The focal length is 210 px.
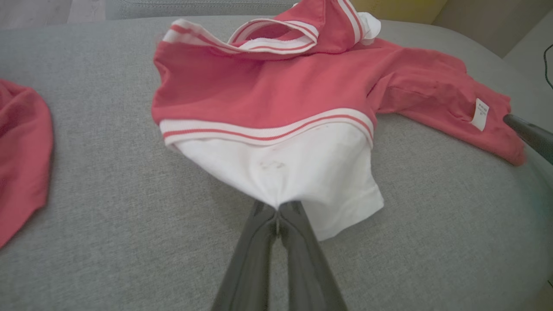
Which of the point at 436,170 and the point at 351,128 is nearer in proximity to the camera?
the point at 351,128

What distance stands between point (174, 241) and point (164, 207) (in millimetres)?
24

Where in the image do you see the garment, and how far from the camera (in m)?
(268, 90), 0.176 m

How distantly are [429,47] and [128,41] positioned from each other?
454 millimetres

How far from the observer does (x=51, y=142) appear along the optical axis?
0.141 metres

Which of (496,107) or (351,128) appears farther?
(496,107)

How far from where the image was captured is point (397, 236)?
0.159 meters

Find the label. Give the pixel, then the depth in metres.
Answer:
(480, 114), 0.233 metres

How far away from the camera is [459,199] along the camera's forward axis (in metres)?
0.189

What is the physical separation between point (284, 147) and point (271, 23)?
0.502 ft

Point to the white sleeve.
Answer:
(294, 172)

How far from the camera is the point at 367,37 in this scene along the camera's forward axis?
25.8 centimetres

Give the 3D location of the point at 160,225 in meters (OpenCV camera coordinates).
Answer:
(-0.072, 0.038, 0.131)

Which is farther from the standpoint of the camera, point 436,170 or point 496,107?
point 496,107

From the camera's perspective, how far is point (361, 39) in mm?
249

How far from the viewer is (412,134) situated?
0.707 ft

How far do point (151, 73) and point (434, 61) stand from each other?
345mm

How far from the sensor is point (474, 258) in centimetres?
16.9

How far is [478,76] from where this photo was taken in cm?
32.7

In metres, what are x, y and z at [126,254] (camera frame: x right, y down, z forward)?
(-0.087, 0.052, 0.120)
